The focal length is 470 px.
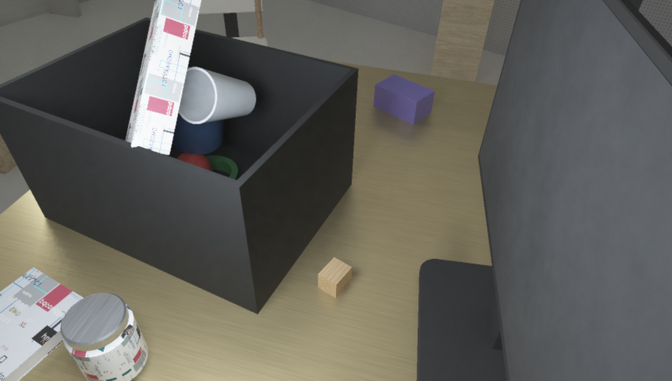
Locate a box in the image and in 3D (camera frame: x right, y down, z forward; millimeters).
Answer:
(403, 98), at (138, -187, 957)

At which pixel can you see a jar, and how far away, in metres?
(104, 338), 0.485 metres

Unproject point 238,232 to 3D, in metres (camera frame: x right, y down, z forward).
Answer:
(-0.109, 0.047, 0.525)

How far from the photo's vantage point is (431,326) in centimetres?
60.0

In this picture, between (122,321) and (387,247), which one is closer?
(122,321)

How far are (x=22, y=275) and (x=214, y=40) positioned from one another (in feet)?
1.448

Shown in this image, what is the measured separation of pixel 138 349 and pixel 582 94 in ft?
1.704

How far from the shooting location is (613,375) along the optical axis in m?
0.274

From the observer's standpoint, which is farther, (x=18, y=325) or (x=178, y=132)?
(x=178, y=132)

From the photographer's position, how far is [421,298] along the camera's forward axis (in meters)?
0.633

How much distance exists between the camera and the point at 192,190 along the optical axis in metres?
0.516

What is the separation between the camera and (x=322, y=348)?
0.584 m

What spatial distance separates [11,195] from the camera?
206.7cm

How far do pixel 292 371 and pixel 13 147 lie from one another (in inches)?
19.27

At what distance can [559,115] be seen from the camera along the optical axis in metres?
0.413

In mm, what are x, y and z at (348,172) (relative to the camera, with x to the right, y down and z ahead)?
(21, -30, 787)

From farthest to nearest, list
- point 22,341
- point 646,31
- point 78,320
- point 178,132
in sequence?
point 178,132, point 22,341, point 78,320, point 646,31

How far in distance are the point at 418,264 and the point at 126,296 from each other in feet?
1.345

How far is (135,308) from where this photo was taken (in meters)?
0.622

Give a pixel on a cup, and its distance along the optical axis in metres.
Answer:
(203, 95), 0.668 metres
